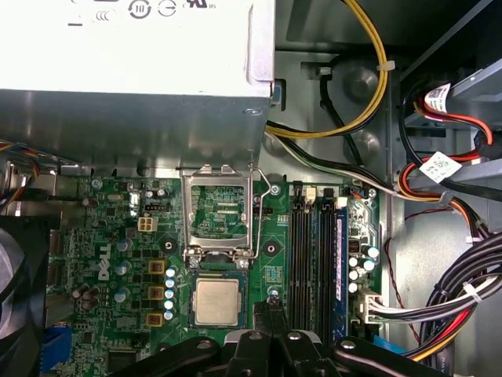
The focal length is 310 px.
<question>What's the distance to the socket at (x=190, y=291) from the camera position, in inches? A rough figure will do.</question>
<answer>~9 inches</answer>
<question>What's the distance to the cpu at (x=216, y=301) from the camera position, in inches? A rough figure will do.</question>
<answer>~9 inches</answer>
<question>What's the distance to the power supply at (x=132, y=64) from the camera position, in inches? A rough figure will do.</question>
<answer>~4 inches</answer>
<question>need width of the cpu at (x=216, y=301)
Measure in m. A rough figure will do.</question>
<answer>~0.03 meters</answer>
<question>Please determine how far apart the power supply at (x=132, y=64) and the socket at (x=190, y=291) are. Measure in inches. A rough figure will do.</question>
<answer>~7 inches</answer>
